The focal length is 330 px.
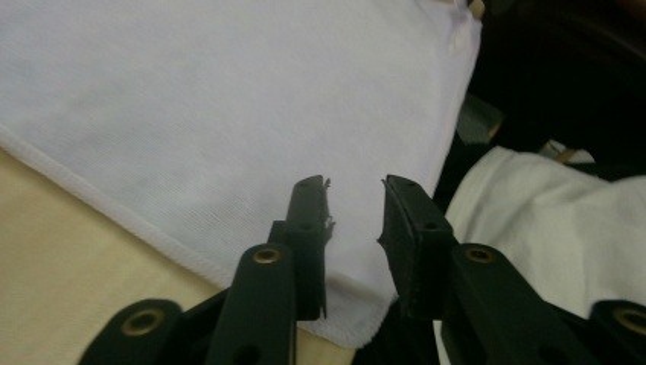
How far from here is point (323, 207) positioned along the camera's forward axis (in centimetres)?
9.1

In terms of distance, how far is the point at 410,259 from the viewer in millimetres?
78

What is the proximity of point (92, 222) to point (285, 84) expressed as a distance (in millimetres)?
137

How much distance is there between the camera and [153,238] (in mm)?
139

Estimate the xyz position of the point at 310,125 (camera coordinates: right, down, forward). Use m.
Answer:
(-0.008, -0.036, 0.205)

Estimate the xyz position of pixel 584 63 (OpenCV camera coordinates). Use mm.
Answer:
(295, -135, 370)

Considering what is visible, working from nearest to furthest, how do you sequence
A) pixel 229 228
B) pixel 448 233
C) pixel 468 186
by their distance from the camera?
pixel 448 233 → pixel 229 228 → pixel 468 186

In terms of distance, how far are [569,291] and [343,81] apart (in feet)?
0.67

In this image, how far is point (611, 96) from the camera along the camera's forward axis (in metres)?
0.38

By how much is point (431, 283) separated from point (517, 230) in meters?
0.21

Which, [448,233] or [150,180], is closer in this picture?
[448,233]

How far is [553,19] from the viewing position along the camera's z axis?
1.185ft

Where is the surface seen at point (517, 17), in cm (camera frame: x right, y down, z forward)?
(23.2, -19.8, 39.3)

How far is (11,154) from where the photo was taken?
0.14 metres

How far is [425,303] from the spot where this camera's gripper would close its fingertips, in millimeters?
44

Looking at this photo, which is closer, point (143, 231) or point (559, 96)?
point (143, 231)

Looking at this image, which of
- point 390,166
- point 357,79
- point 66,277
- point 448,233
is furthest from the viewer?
point 357,79

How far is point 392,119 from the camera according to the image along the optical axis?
23.5 centimetres

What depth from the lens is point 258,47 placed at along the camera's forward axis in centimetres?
23.0

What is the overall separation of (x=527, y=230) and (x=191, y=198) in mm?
230

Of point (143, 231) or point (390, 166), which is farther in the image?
point (390, 166)

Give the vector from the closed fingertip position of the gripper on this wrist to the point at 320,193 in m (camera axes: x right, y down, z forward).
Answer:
(-0.010, -0.004, -0.018)

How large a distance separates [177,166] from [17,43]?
0.352 feet

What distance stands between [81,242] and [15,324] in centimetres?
3.1

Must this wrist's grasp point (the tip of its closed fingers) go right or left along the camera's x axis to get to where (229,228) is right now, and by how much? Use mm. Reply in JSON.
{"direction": "left", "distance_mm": 53}

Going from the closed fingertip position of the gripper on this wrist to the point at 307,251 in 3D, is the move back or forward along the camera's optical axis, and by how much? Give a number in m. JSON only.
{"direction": "back", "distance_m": 0.037}

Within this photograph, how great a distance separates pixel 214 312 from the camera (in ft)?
0.21
